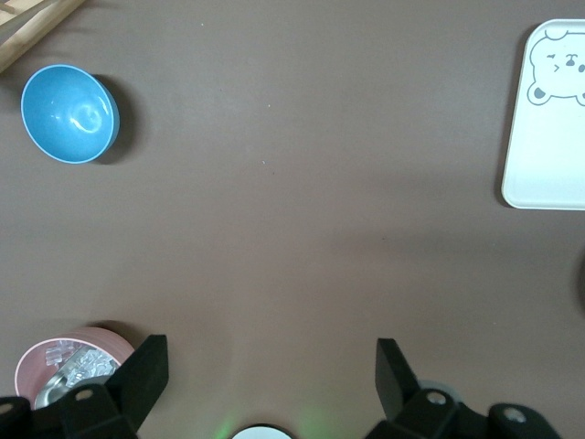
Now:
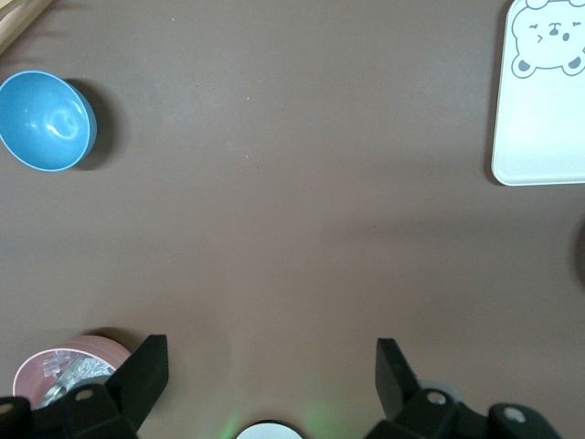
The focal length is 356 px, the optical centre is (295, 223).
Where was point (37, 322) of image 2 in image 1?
[42, 310]
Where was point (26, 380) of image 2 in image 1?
[29, 368]
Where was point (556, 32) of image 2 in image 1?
[572, 63]
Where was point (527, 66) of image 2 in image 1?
[543, 93]
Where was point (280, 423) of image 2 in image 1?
[275, 428]
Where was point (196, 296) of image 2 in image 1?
[202, 296]
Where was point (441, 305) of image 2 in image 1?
[443, 321]
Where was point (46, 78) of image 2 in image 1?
[74, 72]
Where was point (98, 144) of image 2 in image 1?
[119, 140]
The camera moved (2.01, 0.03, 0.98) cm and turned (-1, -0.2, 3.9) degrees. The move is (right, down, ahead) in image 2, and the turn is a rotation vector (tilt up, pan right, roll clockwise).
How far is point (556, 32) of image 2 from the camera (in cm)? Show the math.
In image 1: (572, 63)
Lens distortion: small
Corrected for the turn = (572, 63) rotated by (1, 0.2, -3.9) degrees = (564, 36)
Parallax in x = 564 - 556 = 8 px, too small to triangulate
Estimated depth ≈ 49.1 cm
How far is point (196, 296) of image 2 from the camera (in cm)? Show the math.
In image 1: (202, 296)
Lens distortion: small
Corrected for the turn = (202, 296) rotated by (1, 0.2, -3.9) degrees = (209, 296)
Parallax in x = 209 - 196 = 13 px
Pixels from centre = 209 - 295 = -86 px
Depth = (focal length * move right - pixels from centre * move ahead) / parallax = (356 * 2.01 - (-86) * 0.98) / 13 = (715.56 - (-84.28)) / 13 = 799.84 / 13 = 61.5 cm
